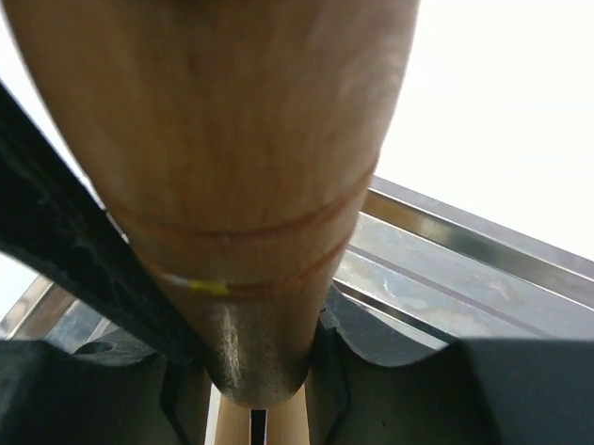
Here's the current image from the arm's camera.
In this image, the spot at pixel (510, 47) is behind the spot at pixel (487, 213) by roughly 63 mm.
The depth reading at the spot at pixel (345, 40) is 39 mm.
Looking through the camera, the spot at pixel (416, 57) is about 298 mm away.
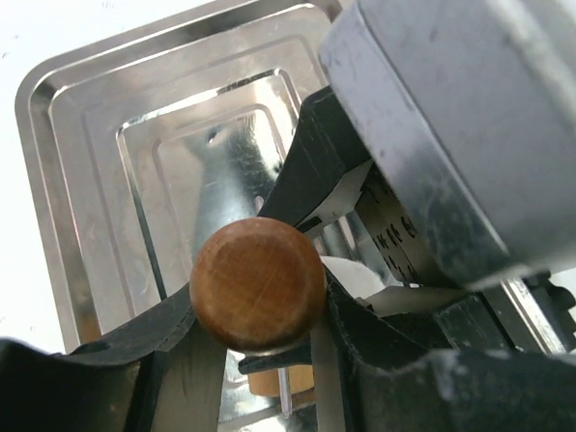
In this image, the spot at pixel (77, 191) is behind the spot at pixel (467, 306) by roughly 198 mm.
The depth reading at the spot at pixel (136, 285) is 275 mm.
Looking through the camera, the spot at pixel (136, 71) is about 312 mm away.
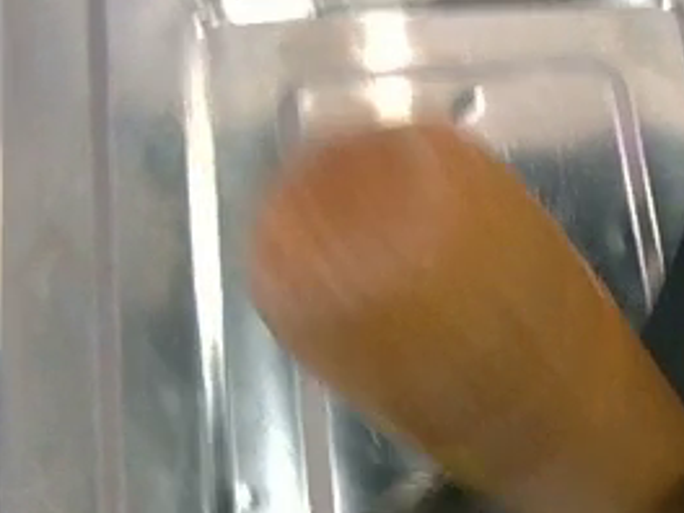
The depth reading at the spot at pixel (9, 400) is 269 mm.
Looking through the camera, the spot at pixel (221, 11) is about 306 mm away.
